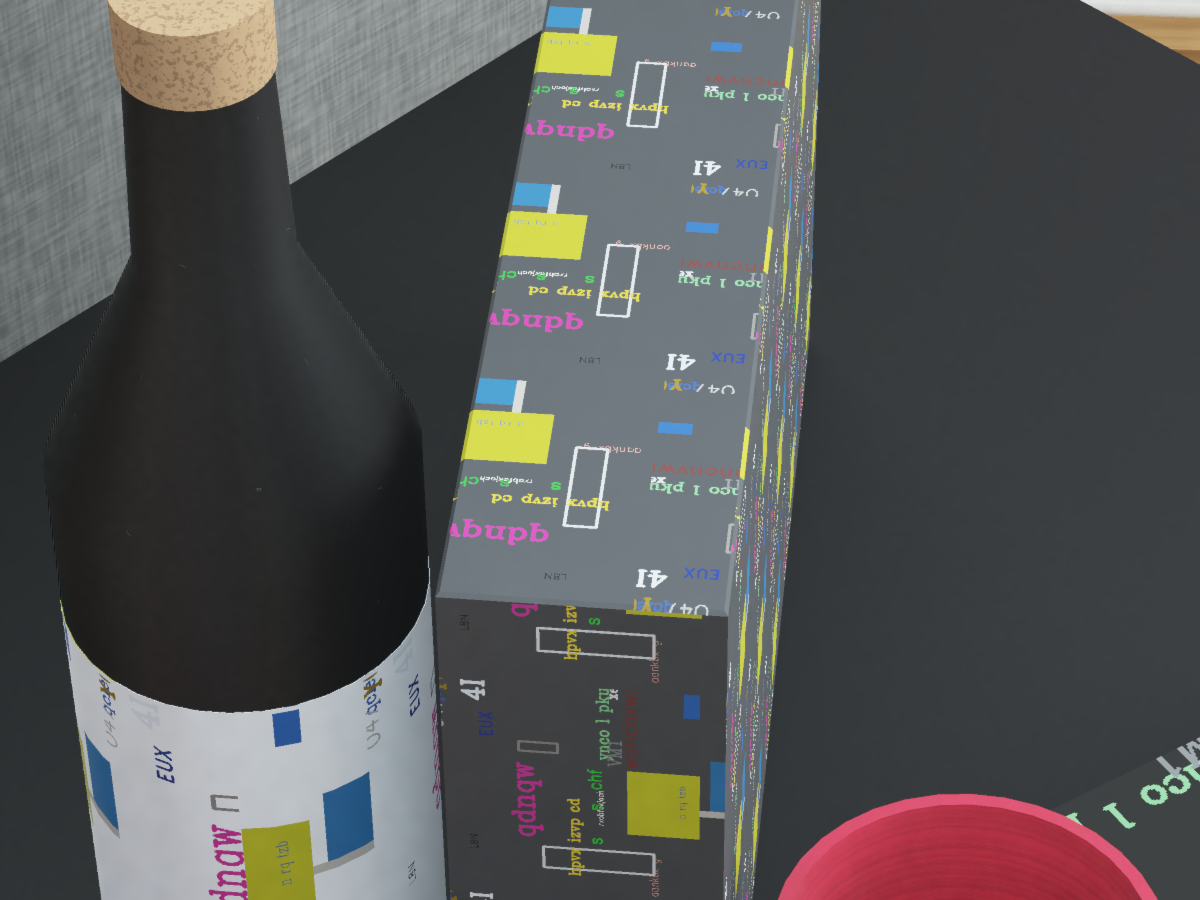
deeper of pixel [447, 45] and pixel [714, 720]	pixel [447, 45]
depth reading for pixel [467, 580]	78.0 cm
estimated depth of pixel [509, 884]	83.2 cm
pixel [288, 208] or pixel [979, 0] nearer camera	pixel [288, 208]
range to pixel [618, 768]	80.5 cm
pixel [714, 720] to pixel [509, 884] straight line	6.6 cm
